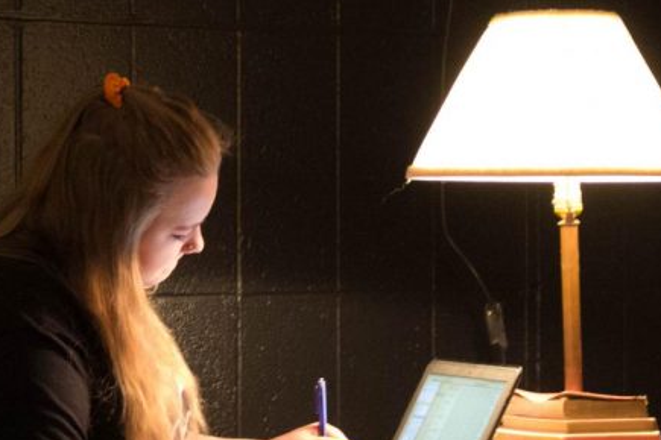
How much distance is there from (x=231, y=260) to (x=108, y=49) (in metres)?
0.48

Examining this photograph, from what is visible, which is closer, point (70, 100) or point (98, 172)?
point (98, 172)

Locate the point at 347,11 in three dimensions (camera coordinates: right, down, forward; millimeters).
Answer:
(34, -423, 3342)

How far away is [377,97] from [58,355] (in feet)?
4.22

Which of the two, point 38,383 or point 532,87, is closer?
point 38,383

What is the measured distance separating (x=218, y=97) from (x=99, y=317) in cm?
95

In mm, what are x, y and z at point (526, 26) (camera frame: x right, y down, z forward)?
(345, -341, 2917)

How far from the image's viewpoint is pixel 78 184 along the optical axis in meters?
2.45

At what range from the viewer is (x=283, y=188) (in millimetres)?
3290

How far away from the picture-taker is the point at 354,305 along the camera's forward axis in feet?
11.0

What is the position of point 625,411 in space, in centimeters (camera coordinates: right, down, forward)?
(51, 33, 286)

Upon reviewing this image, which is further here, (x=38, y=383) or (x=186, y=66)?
(x=186, y=66)

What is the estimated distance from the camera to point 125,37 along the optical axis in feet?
10.3

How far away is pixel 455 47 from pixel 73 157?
1200 mm

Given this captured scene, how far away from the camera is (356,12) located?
3351 mm

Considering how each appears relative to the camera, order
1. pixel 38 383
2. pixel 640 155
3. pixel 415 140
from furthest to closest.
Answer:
pixel 415 140 → pixel 640 155 → pixel 38 383

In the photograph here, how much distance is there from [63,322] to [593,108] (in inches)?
40.8

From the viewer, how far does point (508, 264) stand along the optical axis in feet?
11.5

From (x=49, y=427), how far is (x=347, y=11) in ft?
4.59

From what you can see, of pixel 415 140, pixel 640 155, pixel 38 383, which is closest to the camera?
pixel 38 383

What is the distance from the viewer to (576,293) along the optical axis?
3021mm

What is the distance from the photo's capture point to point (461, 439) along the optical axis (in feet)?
9.11

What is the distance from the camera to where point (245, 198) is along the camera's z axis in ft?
10.7
